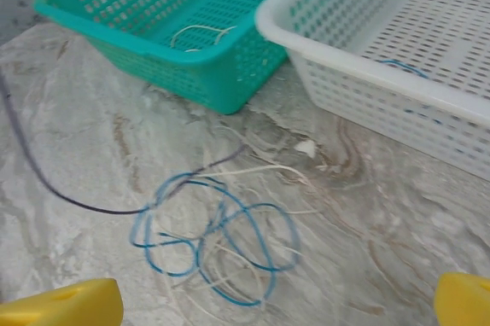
Question: Determine whether the teal basket at column 130, row 6 is down or up from the small white scrap at column 306, row 147 in the image.
Answer: up

Question: Horizontally in the photo, is the path from the white basket at column 463, row 21 to the teal basket at column 130, row 6 to the right or to the left?
Answer: left

Question: In the picture, is the small white scrap at column 306, row 147 further left or further right than the teal basket at column 130, row 6?
Answer: right

